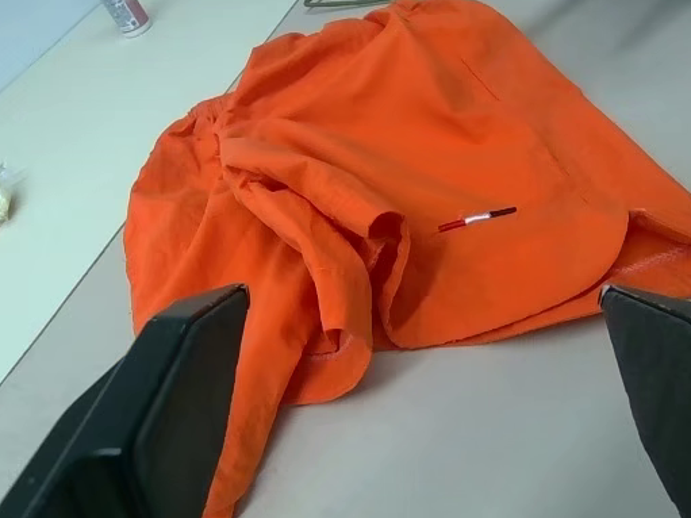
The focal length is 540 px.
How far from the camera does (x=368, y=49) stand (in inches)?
14.22

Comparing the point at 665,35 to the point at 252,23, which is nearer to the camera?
the point at 665,35

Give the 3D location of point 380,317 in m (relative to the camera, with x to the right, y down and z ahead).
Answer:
(0.016, 0.027, 0.242)

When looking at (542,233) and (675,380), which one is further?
(542,233)

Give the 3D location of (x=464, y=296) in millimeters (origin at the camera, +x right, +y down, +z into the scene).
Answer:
(53, 17, 237)

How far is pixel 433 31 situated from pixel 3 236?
367 mm

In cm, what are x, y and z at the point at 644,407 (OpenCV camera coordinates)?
(5.0, 2.5, 8.6)

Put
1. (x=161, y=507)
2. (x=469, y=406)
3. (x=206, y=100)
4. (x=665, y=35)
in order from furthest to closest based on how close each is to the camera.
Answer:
(x=206, y=100) > (x=665, y=35) > (x=469, y=406) > (x=161, y=507)

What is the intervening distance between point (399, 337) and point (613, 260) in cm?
9.5

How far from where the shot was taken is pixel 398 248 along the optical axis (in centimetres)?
24.0

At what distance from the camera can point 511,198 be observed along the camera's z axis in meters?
0.259

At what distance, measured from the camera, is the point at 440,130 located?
0.309 m

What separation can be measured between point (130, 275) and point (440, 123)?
0.201 meters

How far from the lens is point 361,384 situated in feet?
0.753

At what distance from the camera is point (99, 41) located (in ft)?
2.177

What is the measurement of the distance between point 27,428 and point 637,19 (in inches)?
16.98

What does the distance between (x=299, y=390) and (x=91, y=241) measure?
0.233 metres

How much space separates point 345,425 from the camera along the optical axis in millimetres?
220

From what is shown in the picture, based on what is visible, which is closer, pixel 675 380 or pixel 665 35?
pixel 675 380

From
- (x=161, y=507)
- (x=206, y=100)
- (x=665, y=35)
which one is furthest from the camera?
(x=206, y=100)

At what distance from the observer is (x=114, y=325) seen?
324 millimetres

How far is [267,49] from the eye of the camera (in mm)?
395
